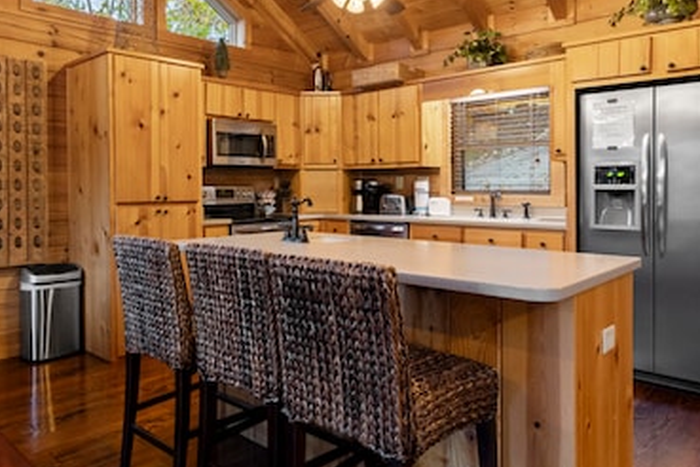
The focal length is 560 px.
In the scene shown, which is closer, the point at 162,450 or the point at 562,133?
the point at 162,450

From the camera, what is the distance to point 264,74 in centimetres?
564

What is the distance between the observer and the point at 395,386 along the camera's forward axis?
1425mm

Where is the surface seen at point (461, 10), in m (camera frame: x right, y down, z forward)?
(0.98, -2.00, 4.95)

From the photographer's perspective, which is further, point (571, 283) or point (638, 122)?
point (638, 122)

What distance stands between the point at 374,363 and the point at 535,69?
3.81m

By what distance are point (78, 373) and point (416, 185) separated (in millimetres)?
3328

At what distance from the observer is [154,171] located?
13.1 ft

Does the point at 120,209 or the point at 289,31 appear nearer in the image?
the point at 120,209

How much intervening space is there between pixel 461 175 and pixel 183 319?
11.9 ft

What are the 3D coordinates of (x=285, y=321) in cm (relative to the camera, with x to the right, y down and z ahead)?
(-19, 24, 157)

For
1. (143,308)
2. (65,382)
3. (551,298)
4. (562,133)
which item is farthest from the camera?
(562,133)

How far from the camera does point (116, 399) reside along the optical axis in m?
3.14

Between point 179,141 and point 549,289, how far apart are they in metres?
3.35

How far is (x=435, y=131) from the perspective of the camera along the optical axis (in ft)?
16.9

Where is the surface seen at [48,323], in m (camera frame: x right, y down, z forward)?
(-2.13, 0.63, 3.75)

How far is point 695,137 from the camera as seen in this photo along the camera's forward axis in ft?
11.2

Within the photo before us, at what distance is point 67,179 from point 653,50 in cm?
416

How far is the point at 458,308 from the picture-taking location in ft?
6.45

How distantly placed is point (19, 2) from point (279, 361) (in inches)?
142

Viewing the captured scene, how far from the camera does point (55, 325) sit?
3.80 meters

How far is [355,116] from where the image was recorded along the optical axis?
563cm

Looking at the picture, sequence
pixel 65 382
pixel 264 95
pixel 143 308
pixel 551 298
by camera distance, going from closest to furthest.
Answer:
pixel 551 298, pixel 143 308, pixel 65 382, pixel 264 95
